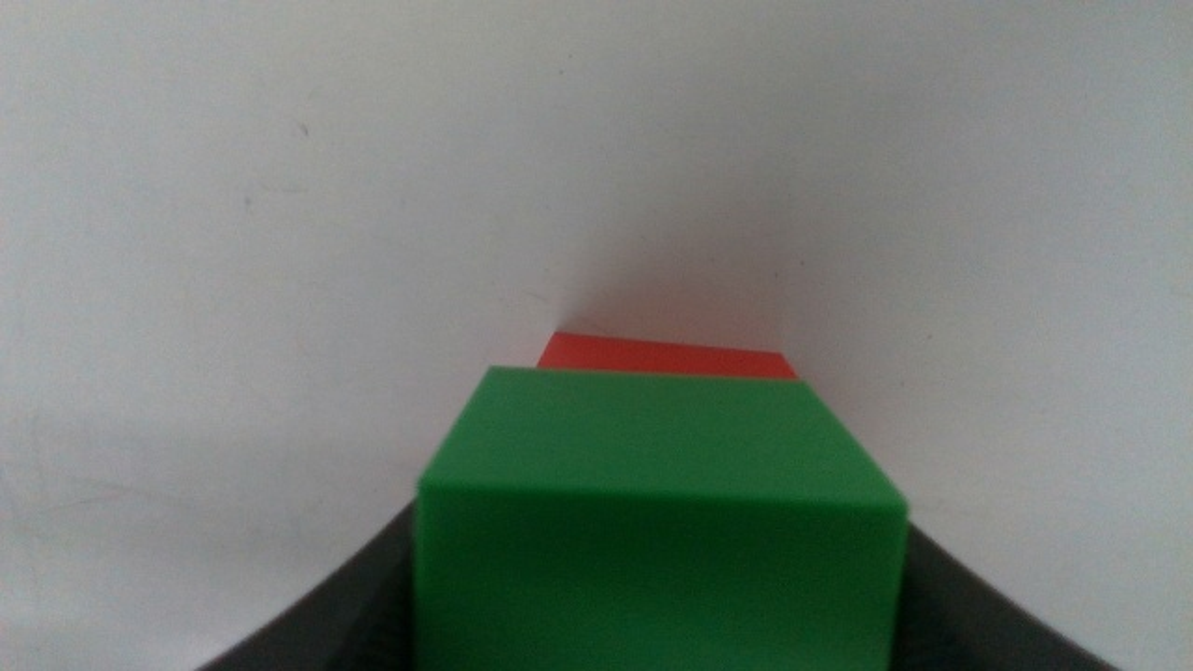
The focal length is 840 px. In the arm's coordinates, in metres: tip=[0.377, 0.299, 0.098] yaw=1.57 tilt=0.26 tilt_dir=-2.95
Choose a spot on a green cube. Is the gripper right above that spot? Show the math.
Green cube: pixel (660, 528)
Going straight down, the gripper lands at: (638, 462)
Gap right in the image ≈ 0.003 m
Gap up in the image ≈ 0.018 m (measured in the arm's xy plane; from this camera angle, the point appears below the landing spot)
Image right, in the arm's axes = (cos(yaw), sin(yaw)) = (cos(1.57), sin(1.57)) = (0.001, 1.000)
Image up, in the arm's axes = (-sin(yaw), cos(yaw)) = (-1.000, 0.001)
Move = gap right × image right + gap up × image up = 0.003 × (0.001, 1.000) + 0.018 × (-1.000, 0.001) = (-0.018, 0.003) m
Goal = tip + move = (0.377, 0.299) + (-0.018, 0.003) = (0.359, 0.302) m
Distance to move = √((-0.018)² + 0.003²) = 0.018 m
Lined up (within 0.02 m)? 0.018 < 0.02, so yes
